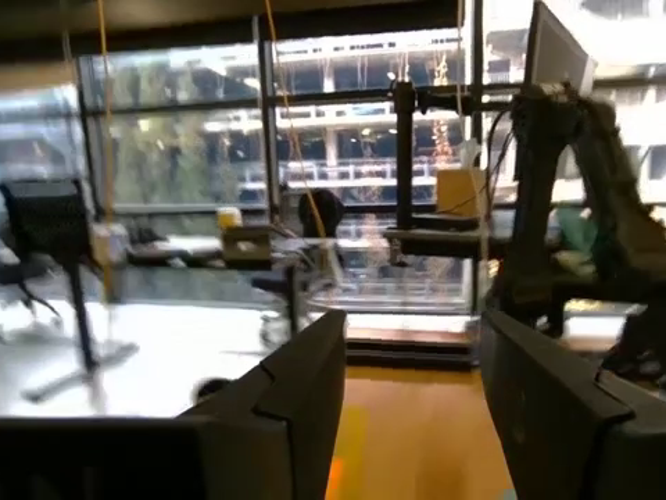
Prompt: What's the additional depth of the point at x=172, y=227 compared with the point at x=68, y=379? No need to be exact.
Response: 0.9 meters

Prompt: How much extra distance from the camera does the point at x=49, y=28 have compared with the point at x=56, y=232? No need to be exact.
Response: 1.4 meters

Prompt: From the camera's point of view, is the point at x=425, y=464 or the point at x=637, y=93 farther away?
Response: The point at x=637, y=93

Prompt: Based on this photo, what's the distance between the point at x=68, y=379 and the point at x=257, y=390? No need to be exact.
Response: 3.2 meters

